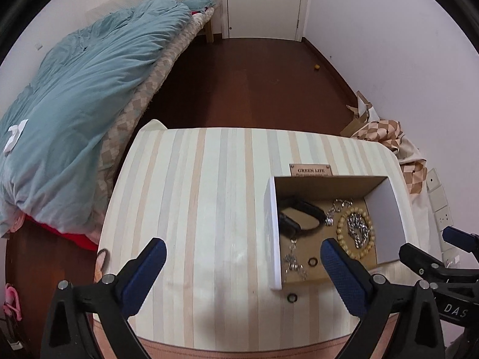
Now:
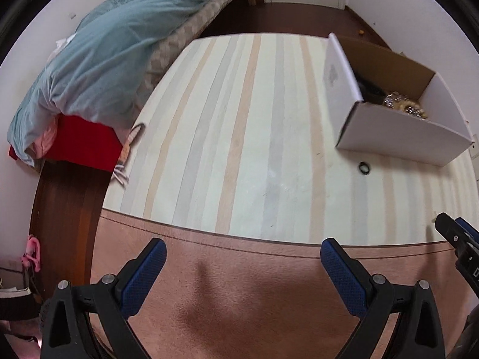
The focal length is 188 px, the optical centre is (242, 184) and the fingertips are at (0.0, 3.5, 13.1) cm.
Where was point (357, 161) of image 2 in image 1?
[286, 293]
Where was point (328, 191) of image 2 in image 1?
[260, 321]
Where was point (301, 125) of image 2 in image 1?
[239, 268]
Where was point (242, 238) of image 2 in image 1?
[203, 350]
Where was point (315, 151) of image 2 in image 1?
[250, 291]
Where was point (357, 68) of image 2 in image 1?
[296, 190]
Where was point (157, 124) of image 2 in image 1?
[120, 251]
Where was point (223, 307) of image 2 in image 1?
out of view
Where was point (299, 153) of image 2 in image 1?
[238, 294]
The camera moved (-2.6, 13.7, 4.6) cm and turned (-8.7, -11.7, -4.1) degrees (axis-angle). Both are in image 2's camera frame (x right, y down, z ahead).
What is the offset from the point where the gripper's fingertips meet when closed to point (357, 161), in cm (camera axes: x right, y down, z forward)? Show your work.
Same point in image 1: (286, 293)
Lens distortion: too large to triangulate
Depth ≈ 16.3 cm
Right of the camera ≈ 11.6 cm
Down from the camera ≈ -2.4 cm
Offset = (right, down, depth) − fingertips = (11.6, -2.4, 16.3) − (0.0, 3.5, 13.1) = (11.6, -5.9, 3.2) cm
Between the fingers? no
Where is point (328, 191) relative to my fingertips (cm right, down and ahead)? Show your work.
Same point in image 1: (260, 321)
Lens distortion: too large to triangulate
Depth ≈ 15.9 cm
Right of the camera ≈ 7.9 cm
Down from the camera ≈ 0.6 cm
Offset = (right, down, depth) − fingertips = (7.9, 0.6, 15.9) − (0.0, 3.5, 13.1) = (7.9, -2.9, 2.8) cm
Between the fingers? no
